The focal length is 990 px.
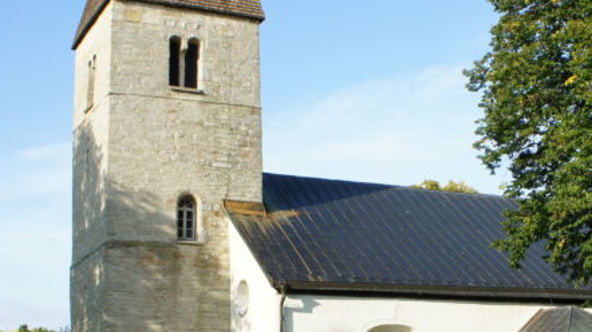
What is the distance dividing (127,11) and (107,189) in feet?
17.0

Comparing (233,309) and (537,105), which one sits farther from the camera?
(233,309)

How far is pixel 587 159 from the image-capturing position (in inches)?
804

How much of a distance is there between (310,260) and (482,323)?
5.26m

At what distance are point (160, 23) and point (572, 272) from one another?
45.7 feet

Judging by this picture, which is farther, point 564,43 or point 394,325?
point 394,325

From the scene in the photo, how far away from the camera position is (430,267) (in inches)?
1102

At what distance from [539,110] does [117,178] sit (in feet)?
39.0

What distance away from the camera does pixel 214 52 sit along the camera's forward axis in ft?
98.8

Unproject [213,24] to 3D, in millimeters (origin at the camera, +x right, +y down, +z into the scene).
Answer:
(-2390, -4181, 30193)

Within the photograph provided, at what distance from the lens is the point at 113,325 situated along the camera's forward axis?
26.8m

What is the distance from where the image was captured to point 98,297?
2759 cm

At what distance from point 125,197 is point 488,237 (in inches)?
443

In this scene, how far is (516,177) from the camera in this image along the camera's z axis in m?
23.7

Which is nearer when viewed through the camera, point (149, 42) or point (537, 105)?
point (537, 105)

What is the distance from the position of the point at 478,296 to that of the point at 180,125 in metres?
9.84

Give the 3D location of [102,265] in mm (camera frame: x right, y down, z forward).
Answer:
(-5167, 2717, 27562)

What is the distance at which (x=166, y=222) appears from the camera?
92.7 feet

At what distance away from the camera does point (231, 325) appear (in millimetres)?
28049

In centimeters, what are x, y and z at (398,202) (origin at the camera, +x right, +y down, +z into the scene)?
(334, 120, 3214)

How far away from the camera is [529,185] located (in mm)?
23310
